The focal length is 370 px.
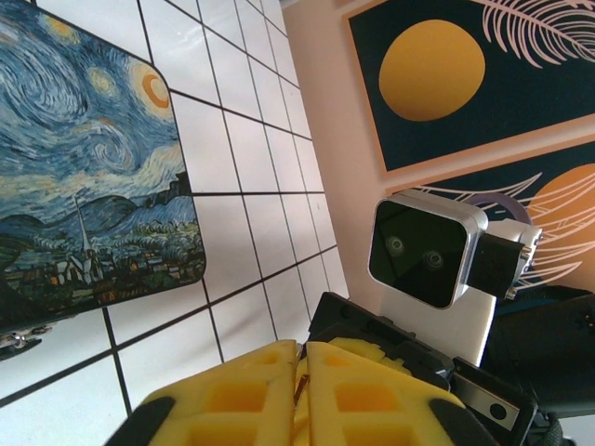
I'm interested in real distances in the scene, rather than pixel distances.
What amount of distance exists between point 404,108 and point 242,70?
339mm

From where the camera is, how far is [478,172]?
25.48 inches

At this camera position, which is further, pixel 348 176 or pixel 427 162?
pixel 348 176

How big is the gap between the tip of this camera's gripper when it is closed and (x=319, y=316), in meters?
0.100

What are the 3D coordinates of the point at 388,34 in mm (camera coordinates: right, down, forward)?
(173, -357, 685)

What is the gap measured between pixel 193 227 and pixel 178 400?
5.99 inches

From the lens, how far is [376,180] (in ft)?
2.332

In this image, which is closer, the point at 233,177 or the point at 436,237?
the point at 436,237

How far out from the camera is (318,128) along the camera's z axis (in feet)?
2.374

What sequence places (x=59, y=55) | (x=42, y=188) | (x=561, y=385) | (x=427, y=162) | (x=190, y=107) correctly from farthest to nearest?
(x=427, y=162) → (x=190, y=107) → (x=561, y=385) → (x=59, y=55) → (x=42, y=188)

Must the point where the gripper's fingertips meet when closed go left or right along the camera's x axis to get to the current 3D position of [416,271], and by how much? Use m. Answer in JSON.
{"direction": "right", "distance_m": 0.050}

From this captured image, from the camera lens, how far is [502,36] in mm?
616

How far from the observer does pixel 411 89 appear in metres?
0.678

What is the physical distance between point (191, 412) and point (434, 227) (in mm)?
117

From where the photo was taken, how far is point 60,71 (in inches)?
6.04

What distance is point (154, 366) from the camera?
257 millimetres

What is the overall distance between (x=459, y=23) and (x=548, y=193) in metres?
0.331

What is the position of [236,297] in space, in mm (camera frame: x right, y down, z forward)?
(-58, 72, 364)

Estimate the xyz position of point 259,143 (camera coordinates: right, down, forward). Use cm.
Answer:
(-4.7, -10.7, 48.5)

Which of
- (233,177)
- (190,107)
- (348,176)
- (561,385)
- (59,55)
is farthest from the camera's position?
(348,176)

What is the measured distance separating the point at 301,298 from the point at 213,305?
19.0 cm

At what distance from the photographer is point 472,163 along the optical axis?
649 mm

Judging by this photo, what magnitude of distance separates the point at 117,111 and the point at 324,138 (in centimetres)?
58.3

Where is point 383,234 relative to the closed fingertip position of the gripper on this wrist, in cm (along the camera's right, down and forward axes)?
(3.7, -3.0, 6.8)

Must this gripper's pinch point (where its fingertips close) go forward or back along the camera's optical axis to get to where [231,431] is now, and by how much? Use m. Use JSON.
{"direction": "back", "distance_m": 0.035}

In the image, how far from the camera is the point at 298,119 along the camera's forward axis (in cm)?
64.5

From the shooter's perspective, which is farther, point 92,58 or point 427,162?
point 427,162
